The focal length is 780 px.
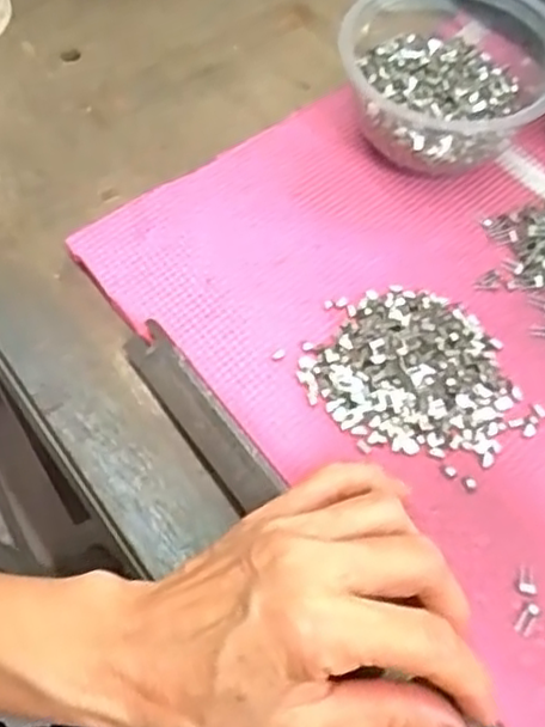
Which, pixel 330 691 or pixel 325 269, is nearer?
pixel 330 691

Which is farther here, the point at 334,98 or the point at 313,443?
the point at 334,98

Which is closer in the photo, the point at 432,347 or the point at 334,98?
the point at 432,347

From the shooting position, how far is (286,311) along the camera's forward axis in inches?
15.06

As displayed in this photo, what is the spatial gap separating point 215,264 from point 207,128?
0.375 ft

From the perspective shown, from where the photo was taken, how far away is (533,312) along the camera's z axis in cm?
39.0

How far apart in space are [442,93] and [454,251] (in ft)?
0.290

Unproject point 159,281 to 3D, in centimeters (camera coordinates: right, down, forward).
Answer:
(-5.6, -4.1, 38.4)

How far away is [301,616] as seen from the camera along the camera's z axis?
10.09 inches

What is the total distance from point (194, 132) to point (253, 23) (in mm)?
105

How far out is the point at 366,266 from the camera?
0.397 m

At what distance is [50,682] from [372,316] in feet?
0.684

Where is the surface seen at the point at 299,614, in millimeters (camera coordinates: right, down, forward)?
(8, 78, 256)

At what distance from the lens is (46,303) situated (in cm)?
39.6

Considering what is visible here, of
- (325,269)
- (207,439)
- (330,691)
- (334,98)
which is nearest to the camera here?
(330,691)

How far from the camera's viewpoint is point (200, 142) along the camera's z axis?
1.485 ft

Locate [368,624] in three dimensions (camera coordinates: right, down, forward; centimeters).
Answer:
(3.0, 8.2, 26.1)

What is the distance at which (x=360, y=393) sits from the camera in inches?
14.19

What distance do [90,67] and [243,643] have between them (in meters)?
0.360

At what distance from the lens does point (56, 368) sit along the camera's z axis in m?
0.377

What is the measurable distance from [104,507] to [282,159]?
0.690 feet

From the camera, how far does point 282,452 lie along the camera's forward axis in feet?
1.151

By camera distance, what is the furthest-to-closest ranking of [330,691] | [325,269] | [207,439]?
[325,269] > [207,439] > [330,691]
